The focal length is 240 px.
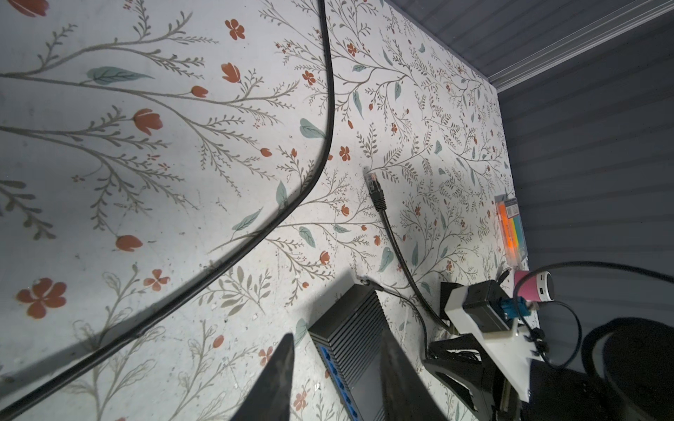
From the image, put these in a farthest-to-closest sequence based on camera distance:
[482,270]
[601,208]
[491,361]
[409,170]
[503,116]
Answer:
1. [503,116]
2. [601,208]
3. [482,270]
4. [409,170]
5. [491,361]

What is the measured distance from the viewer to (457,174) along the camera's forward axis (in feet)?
1.423

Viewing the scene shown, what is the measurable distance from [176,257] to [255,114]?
0.121m

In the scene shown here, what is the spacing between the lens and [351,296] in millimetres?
226

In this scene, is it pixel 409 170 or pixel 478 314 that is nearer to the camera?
pixel 478 314

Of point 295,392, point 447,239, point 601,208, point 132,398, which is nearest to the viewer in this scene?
point 132,398

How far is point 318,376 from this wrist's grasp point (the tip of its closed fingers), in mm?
142

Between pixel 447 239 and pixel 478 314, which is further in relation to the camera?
pixel 447 239

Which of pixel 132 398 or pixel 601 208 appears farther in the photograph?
pixel 601 208

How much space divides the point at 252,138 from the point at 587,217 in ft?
2.509

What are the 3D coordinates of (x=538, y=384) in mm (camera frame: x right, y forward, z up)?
(183, 214, -147)

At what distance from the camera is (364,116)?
0.963ft

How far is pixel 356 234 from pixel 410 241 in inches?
3.92

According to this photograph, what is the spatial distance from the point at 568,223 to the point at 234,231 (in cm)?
77.4

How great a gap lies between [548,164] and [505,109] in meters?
0.186

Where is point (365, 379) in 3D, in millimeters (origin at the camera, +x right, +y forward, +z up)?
(25, 207, -138)

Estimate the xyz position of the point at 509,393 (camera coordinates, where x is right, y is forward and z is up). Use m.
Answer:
(0.155, 0.212, -0.154)

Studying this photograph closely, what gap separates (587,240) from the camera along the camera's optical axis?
0.565 m

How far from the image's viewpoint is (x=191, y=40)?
0.179 meters

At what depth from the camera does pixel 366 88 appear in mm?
303

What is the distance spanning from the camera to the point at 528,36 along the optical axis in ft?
1.763

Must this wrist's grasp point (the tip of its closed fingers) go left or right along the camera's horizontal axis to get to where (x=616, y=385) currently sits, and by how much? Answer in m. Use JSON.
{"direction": "right", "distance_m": 0.195}

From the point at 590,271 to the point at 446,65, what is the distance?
56.9 centimetres

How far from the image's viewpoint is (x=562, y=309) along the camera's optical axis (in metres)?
0.605

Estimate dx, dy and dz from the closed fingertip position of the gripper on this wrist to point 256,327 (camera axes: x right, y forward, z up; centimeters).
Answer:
(-6.1, 8.6, -3.2)

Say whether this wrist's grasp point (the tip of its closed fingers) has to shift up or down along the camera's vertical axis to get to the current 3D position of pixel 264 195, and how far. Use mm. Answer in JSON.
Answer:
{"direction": "up", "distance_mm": 63}

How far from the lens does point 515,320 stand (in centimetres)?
20.0
